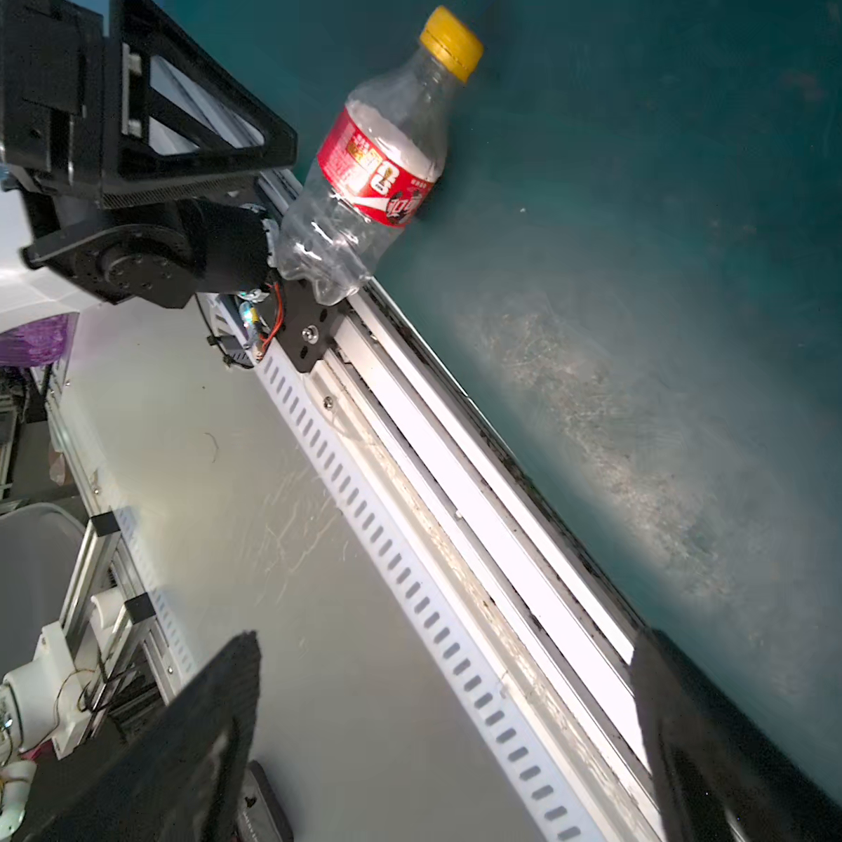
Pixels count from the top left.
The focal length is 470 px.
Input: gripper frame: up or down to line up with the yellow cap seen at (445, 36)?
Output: Go up.
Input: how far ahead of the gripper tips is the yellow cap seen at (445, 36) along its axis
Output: Around 21.5 cm forward.
